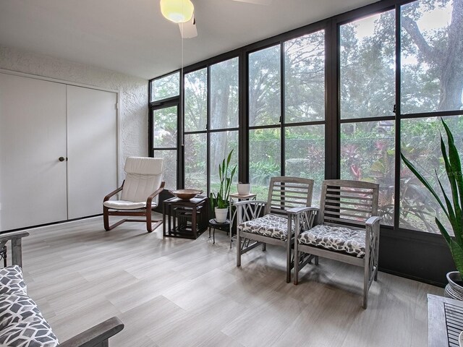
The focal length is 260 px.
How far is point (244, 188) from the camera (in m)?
3.21
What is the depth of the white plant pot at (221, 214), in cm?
340.2
